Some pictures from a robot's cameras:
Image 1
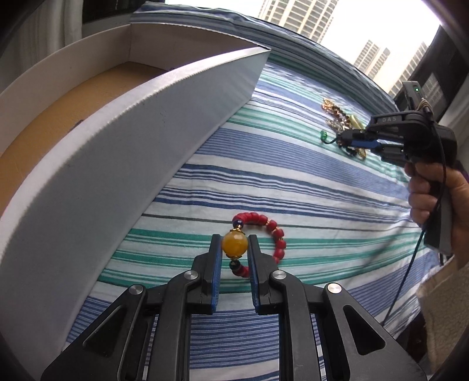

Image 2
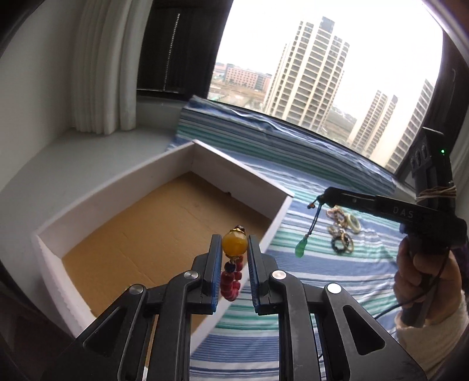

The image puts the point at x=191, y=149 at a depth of 485 mm.
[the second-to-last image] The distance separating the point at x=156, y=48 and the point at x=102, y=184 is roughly 332 mm.
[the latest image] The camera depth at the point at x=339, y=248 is 454 mm.
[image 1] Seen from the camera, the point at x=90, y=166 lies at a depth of 61 mm.
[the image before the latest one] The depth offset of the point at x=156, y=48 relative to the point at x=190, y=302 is 177 mm.
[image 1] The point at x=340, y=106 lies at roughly 432 mm from the camera.
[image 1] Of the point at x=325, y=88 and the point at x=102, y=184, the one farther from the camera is the point at x=325, y=88.
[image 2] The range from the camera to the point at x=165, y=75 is 675 mm.
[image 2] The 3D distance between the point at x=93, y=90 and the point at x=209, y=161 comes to 588 mm.
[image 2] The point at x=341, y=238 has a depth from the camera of 480 mm.
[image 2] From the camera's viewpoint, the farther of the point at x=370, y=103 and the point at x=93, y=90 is the point at x=370, y=103.
